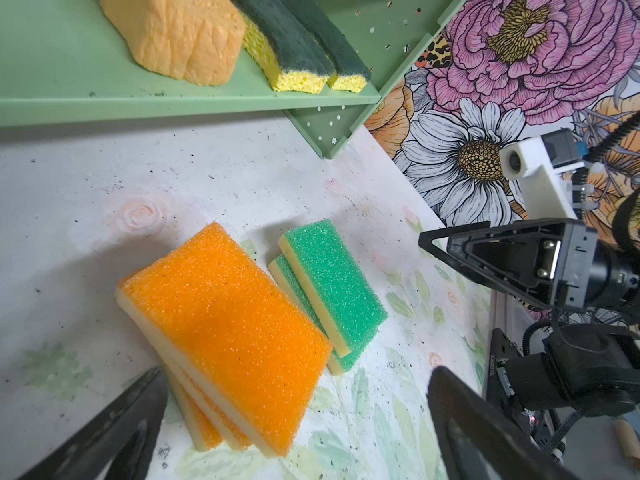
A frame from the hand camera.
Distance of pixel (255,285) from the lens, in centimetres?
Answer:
17.5 cm
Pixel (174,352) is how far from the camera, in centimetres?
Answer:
13.7 cm
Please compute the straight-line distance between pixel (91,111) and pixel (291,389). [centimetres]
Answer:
15.9 cm
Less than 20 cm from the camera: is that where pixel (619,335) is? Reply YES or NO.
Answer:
NO
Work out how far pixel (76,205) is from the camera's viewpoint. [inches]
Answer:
7.4 in
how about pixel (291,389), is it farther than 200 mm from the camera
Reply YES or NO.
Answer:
NO
